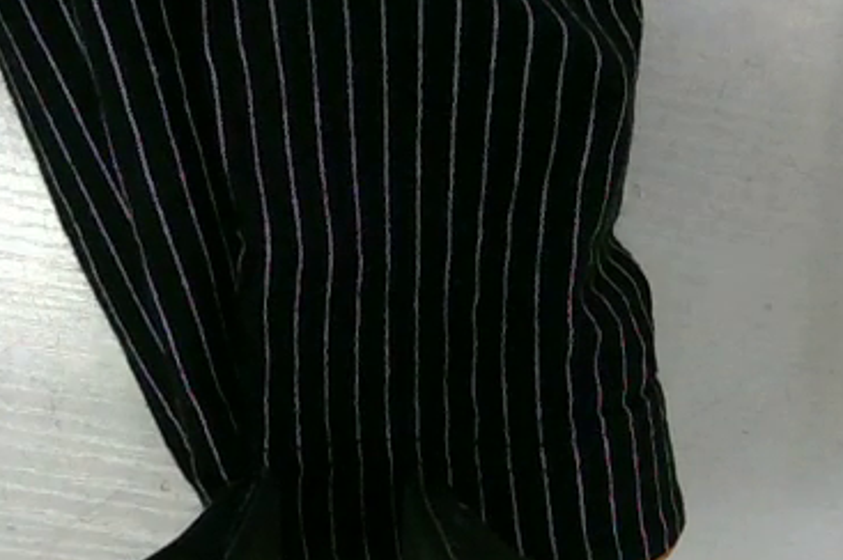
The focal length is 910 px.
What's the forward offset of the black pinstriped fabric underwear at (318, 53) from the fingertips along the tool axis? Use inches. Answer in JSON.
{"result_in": 1.4}
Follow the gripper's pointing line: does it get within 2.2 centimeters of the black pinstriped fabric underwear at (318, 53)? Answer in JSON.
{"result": false}
